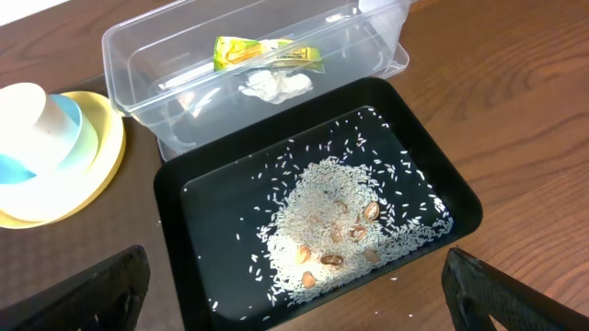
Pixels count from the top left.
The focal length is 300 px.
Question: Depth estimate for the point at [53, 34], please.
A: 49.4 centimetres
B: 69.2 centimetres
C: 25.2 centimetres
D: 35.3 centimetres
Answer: A

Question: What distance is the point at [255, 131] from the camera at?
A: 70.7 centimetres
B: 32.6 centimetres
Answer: B

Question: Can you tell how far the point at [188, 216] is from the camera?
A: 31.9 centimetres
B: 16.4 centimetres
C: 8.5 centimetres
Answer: A

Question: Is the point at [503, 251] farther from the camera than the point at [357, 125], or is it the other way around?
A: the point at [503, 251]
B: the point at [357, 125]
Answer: B

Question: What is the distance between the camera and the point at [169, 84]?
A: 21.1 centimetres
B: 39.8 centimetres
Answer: B

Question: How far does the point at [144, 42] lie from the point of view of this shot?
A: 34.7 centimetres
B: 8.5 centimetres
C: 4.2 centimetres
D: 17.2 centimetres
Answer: A

